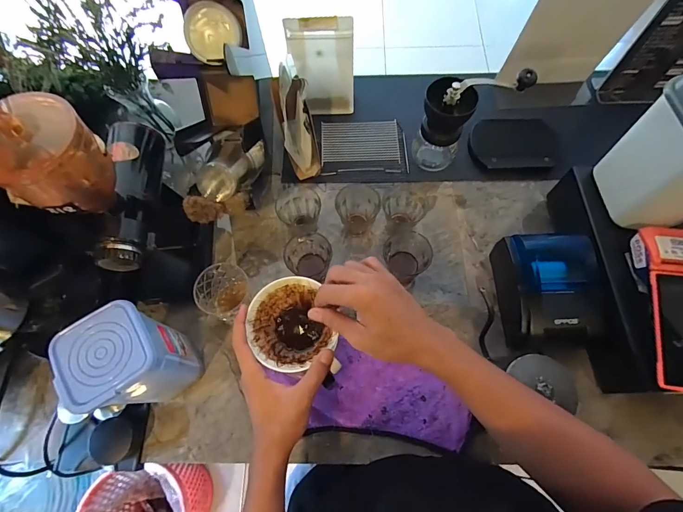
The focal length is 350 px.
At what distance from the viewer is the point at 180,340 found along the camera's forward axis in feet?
1.750

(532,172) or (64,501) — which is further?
(64,501)

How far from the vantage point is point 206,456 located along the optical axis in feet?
1.761

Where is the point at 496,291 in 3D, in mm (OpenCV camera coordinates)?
(272, 61, 616)

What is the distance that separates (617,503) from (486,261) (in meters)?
0.400

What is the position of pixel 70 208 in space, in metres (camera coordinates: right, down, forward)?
(-0.293, -0.051, 0.380)

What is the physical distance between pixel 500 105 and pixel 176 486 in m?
1.354

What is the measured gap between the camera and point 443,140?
0.646 meters

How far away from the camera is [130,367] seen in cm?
41.1

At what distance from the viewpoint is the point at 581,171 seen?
58.9 centimetres

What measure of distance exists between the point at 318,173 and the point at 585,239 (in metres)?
0.475

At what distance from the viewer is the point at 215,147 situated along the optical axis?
0.598 meters

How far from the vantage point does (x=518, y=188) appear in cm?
69.4

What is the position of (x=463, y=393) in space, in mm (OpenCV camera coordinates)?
(120, 135, 345)

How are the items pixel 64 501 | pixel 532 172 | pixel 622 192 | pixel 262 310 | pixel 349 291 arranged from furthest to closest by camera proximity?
1. pixel 64 501
2. pixel 532 172
3. pixel 622 192
4. pixel 262 310
5. pixel 349 291

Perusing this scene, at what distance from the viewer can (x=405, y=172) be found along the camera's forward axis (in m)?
0.717

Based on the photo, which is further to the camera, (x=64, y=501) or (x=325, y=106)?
(x=64, y=501)

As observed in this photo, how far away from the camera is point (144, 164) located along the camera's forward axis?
0.524 m

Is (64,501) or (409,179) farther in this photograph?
(64,501)

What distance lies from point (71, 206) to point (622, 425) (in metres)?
0.801

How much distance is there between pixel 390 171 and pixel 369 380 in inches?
15.81

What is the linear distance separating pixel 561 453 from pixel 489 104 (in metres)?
0.728

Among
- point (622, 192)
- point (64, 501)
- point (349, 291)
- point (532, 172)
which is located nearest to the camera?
point (349, 291)
